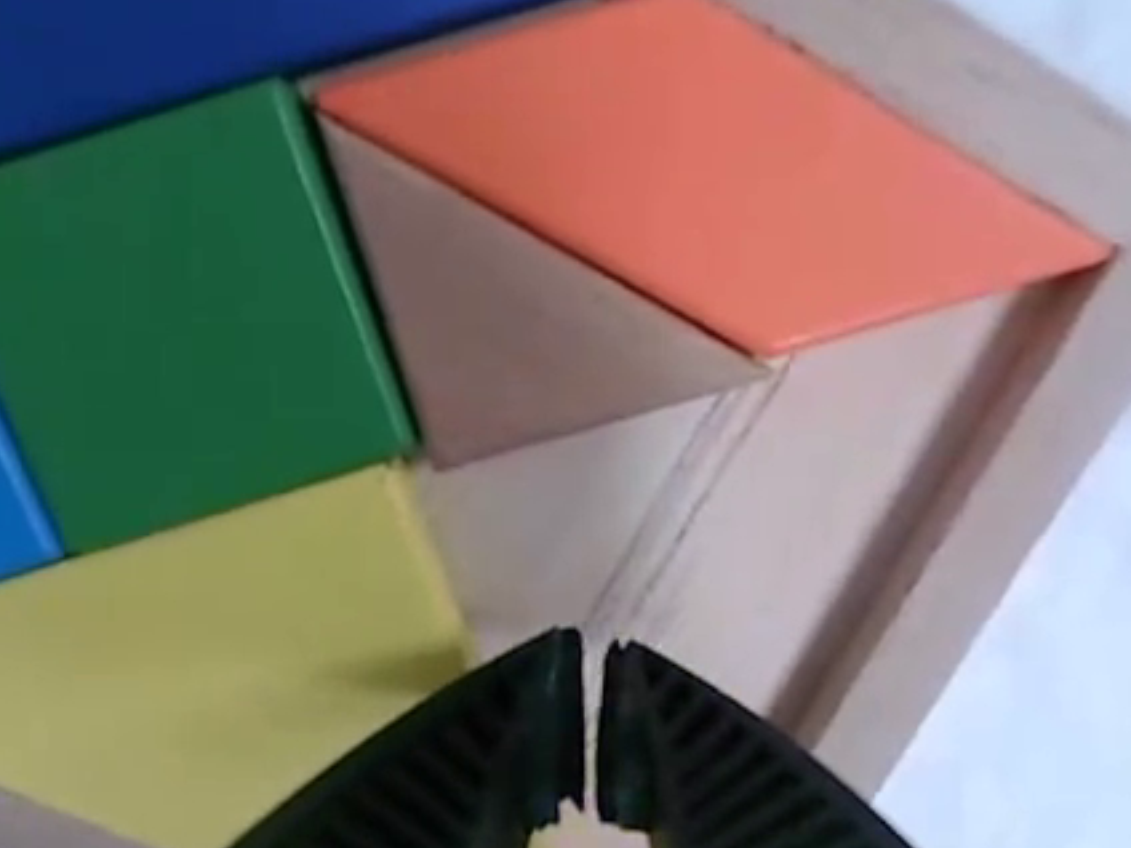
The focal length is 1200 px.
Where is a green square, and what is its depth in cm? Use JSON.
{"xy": [153, 276], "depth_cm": 11.3}
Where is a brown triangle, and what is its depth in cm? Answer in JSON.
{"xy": [521, 348], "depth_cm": 11.8}
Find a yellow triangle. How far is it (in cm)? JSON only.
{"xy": [158, 684], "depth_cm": 12.6}
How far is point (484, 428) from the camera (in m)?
0.12
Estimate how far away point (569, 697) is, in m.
0.12
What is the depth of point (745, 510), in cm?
13.0
